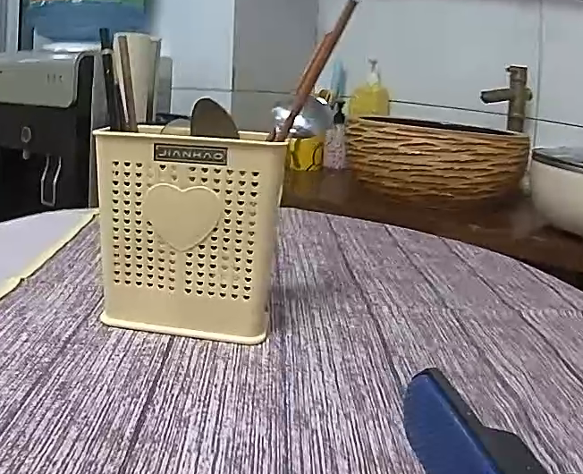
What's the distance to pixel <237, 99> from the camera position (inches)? It's about 44.1 inches away.
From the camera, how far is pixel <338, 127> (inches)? Close to 50.0 inches.
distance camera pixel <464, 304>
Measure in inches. Approximately 20.8 inches.
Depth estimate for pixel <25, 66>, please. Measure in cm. 94.9 centimeters.
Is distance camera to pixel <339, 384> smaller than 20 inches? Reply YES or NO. YES
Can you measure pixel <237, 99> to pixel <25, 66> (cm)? It comes to 44.0 centimeters.
